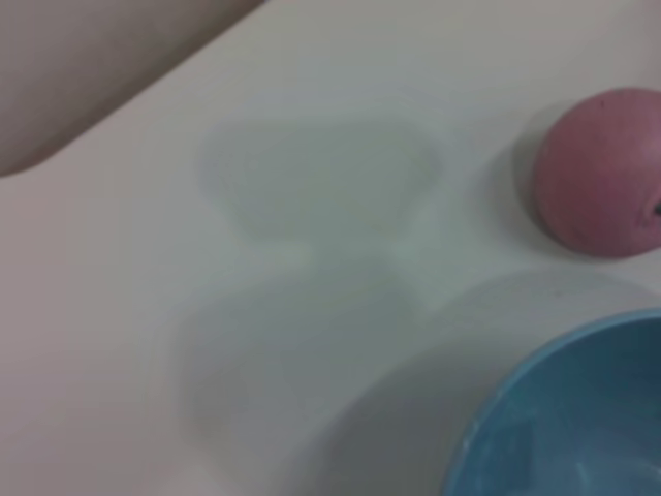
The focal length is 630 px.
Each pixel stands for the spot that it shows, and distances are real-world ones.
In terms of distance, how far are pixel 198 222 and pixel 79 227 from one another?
2.14 inches

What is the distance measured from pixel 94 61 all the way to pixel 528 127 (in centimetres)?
20.3

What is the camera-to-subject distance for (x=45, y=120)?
1.018 feet

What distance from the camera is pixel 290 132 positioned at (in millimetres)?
289

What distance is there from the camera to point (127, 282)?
27.7 centimetres

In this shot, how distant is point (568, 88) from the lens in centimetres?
28.4

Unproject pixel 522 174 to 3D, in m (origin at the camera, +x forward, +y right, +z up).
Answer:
(0.276, 0.086, 0.033)

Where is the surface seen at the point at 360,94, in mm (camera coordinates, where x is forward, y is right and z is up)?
(291, 17, 72)

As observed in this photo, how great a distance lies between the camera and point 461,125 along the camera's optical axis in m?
0.283

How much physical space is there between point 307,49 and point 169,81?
67 mm

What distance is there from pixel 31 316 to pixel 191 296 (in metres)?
0.070

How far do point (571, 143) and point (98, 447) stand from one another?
221 mm

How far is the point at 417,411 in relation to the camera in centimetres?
25.4

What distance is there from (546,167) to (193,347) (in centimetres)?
16.1

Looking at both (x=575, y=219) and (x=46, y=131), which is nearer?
(x=575, y=219)

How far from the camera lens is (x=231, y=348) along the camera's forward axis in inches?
10.48

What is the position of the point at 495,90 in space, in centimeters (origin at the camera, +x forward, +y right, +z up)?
(28.6, 7.8, 7.3)

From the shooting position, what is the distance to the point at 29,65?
27.8cm

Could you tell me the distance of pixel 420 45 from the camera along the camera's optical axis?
29.4 cm
